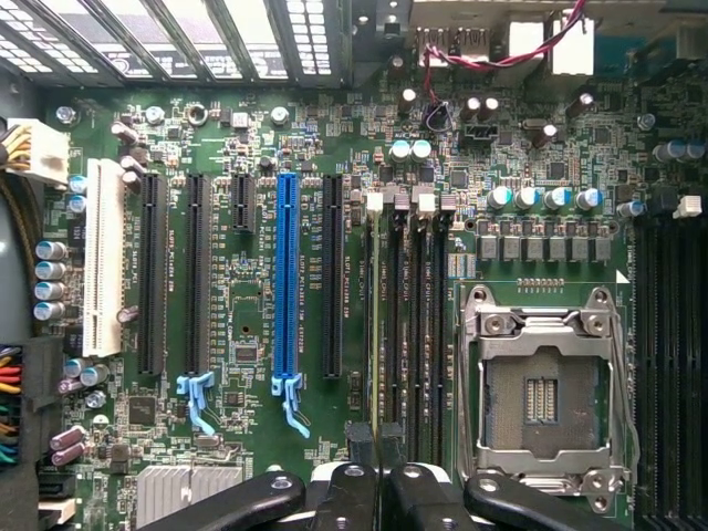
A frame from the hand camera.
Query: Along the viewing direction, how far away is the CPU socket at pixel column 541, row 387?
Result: 198 millimetres.
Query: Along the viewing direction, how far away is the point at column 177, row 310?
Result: 201 millimetres.
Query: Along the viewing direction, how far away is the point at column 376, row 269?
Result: 193 millimetres.
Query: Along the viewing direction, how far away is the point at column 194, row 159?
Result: 203 millimetres.
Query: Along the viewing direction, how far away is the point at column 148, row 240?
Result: 195 millimetres.
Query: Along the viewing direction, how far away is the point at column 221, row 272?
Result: 202 millimetres.
